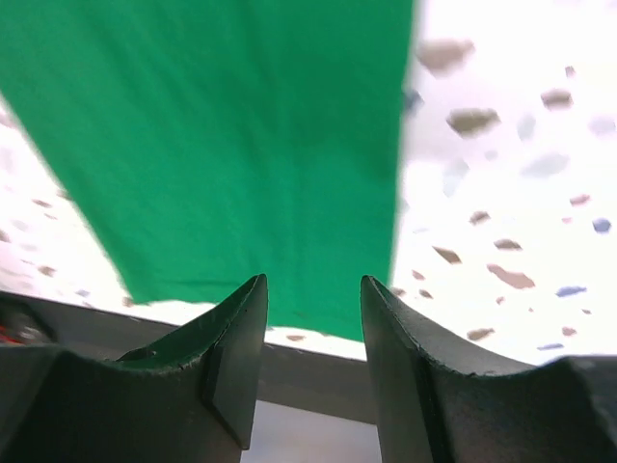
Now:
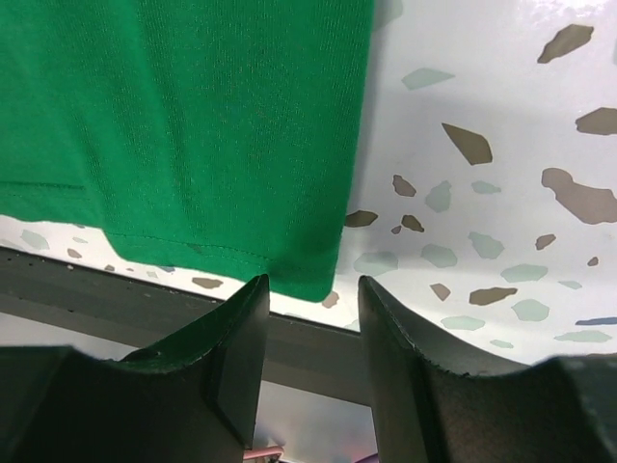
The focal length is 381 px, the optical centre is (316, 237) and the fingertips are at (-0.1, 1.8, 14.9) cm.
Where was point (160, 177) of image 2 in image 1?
[287, 278]
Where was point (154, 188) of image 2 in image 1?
[282, 283]
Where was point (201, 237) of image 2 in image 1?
[304, 308]
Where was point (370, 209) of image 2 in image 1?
[399, 287]
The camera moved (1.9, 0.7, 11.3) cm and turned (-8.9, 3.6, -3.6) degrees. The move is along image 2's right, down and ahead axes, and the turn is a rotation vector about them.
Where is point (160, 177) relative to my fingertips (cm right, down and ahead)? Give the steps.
In image 1: (287, 278)
Lens distortion: small
Without the rotation = (287, 278) rotated by (8.9, -3.6, 3.6) degrees = (262, 216)
Shift in x = 262 − 160 = 102 px
Pixels from centre = 262 − 316 = -54 px
Depth = (focal length × move right − pixels from centre × move ahead) ÷ shift = (381 × 1.9 − (-54) × 11.3) ÷ 102 = (723.9 − (-610.2)) ÷ 102 = 1334.1 ÷ 102 = 13.1 cm
Right of the camera = (x − centre x) × depth ÷ focal length = (160 − 316) × 13.1 ÷ 381 = -5.4 cm
Down from the camera = (y − centre y) × depth ÷ focal length = (177 − 237) × 13.1 ÷ 381 = -2.1 cm
From the fingertips = (right, down, depth) − fingertips = (-5.4, -2.1, 13.1) − (-0.1, 1.8, 14.9) = (-5.3, -3.9, -1.8) cm
Between the fingers? no
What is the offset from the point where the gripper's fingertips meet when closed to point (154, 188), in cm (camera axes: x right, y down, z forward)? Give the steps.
In image 1: (282, 283)
Lens distortion: small
Without the rotation = (282, 283) rotated by (8.9, -3.6, 3.6) degrees = (257, 221)
Shift in x = 257 − 154 = 103 px
Pixels from centre = 257 − 316 = -59 px
Depth = (focal length × move right − pixels from centre × move ahead) ÷ shift = (381 × 1.9 − (-59) × 11.3) ÷ 103 = (723.9 − (-666.7)) ÷ 103 = 1390.6 ÷ 103 = 13.5 cm
Right of the camera = (x − centre x) × depth ÷ focal length = (154 − 316) × 13.5 ÷ 381 = -5.7 cm
Down from the camera = (y − centre y) × depth ÷ focal length = (188 − 237) × 13.5 ÷ 381 = -1.7 cm
From the fingertips = (right, down, depth) − fingertips = (-5.7, -1.7, 13.5) − (-0.1, 1.8, 14.9) = (-5.6, -3.5, -1.4) cm
Between the fingers? no
